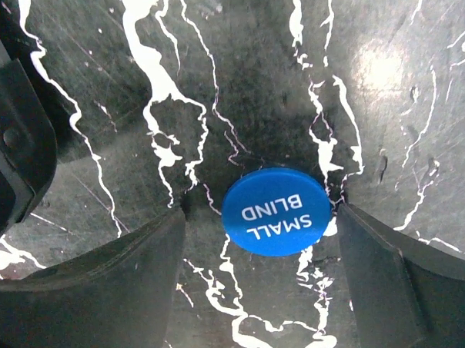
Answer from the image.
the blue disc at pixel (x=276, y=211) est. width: 4.7 centimetres
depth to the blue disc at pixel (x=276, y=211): 14.4 centimetres
